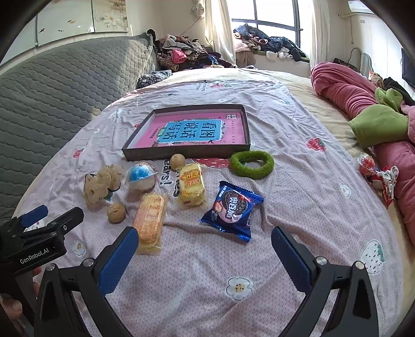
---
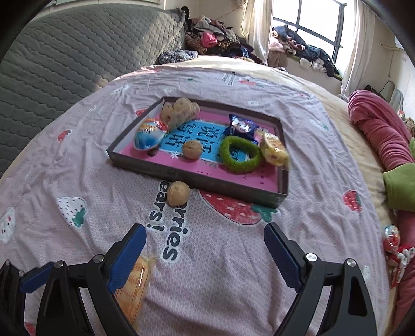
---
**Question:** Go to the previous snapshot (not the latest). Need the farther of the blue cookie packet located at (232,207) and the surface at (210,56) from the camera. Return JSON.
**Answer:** {"answer": "surface at (210,56)"}

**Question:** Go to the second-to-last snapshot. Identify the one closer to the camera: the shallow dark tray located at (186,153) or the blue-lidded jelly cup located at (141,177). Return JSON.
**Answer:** {"answer": "blue-lidded jelly cup"}

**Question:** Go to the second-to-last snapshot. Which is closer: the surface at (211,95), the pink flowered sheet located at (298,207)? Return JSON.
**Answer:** {"answer": "pink flowered sheet located at (298,207)"}

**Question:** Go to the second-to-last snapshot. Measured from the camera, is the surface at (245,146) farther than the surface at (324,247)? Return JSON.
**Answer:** {"answer": true}

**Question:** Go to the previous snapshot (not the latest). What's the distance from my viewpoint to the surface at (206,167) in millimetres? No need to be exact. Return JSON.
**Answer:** {"answer_mm": 315}

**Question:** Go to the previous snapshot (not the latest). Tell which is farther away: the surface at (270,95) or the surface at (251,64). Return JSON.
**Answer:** {"answer": "surface at (251,64)"}

